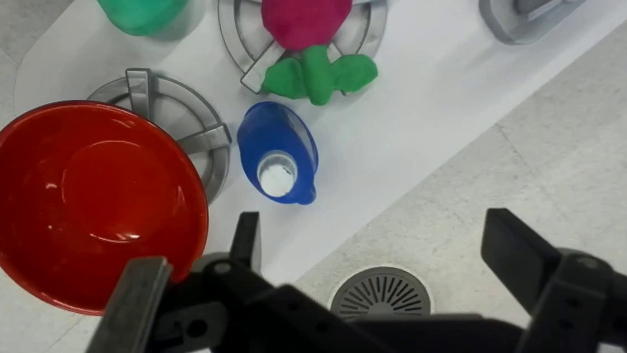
- the surface at 401,261 observed depth: 85 centimeters
- the surface at 144,282-the surface at 343,282 closer to camera: The surface at 144,282
- farther from lens, the surface at 535,56 or the surface at 432,301: The surface at 432,301
- farther-by the surface at 477,49 vs the surface at 80,309: 5 centimeters
